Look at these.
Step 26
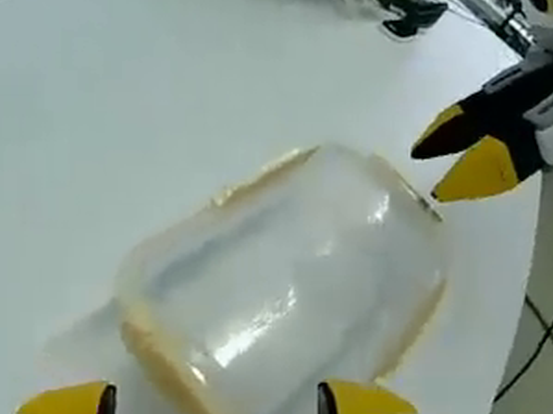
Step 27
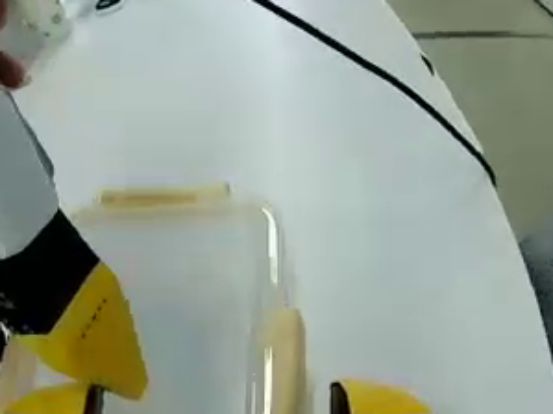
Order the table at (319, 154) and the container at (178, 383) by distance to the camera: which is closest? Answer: That's the container.
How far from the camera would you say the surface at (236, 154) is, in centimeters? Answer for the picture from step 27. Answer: Roughly 27.9 cm.
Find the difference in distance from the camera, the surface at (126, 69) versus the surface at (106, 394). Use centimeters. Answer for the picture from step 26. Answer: Approximately 20.2 cm.
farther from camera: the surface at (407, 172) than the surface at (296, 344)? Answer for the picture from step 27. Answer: yes
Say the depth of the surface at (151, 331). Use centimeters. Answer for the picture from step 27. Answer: About 20.5 cm from the camera.
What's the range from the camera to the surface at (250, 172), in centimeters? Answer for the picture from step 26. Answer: 28.2 cm.
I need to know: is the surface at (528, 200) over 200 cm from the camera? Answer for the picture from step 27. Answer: no
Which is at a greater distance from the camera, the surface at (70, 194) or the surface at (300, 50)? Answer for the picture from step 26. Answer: The surface at (300, 50) is the farther one.
